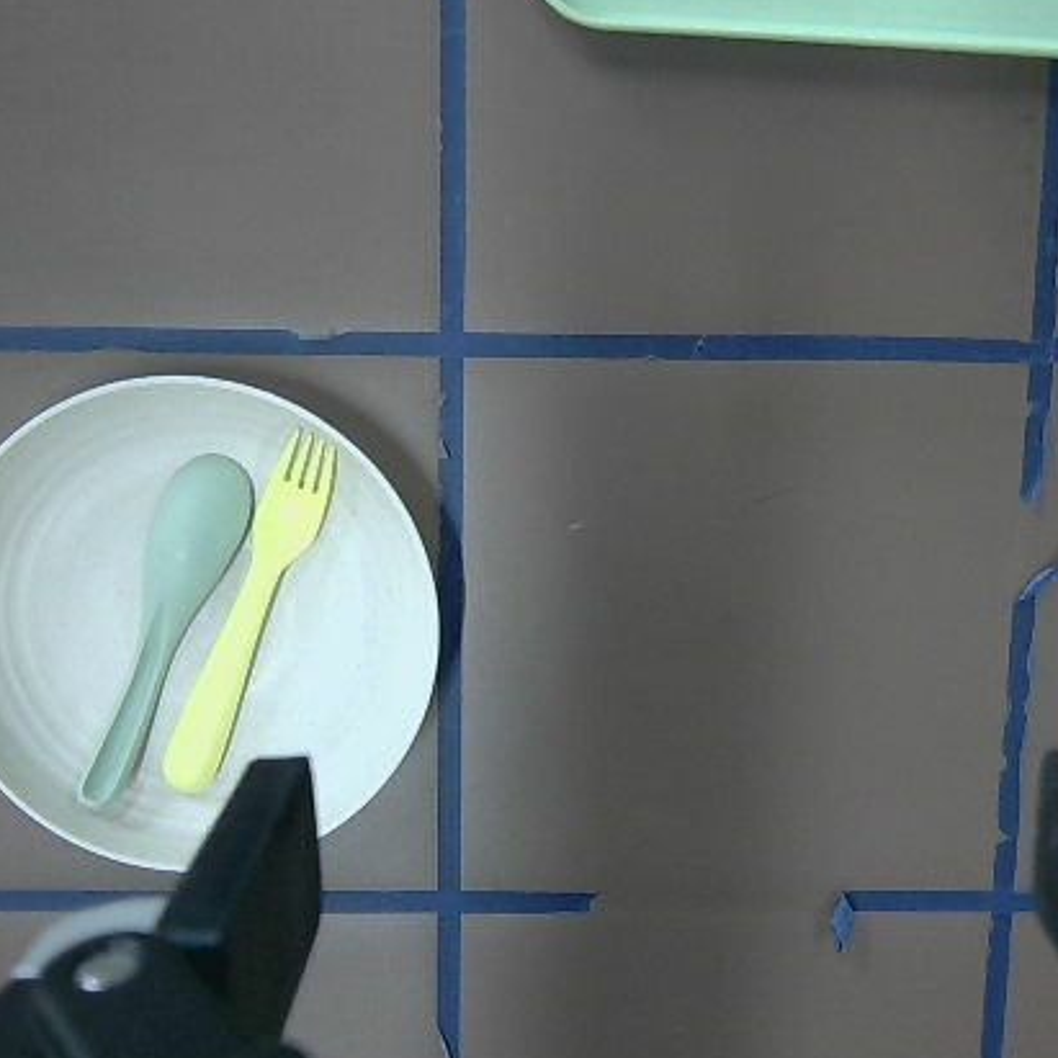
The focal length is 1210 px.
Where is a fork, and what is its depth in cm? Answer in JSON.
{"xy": [250, 613], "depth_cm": 48.4}
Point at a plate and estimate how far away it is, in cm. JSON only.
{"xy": [29, 631], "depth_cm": 49.2}
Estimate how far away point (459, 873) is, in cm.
51.2
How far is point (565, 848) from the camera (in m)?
0.511
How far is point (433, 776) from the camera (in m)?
0.505
